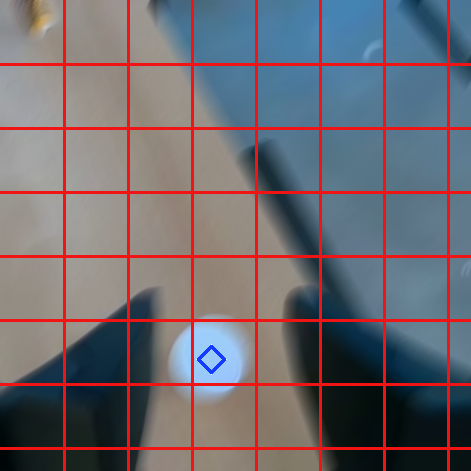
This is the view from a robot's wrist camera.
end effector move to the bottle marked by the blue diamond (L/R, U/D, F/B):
Left 0.3 centimeters / down 3.6 centimeters / forward 2.8 centimeters.
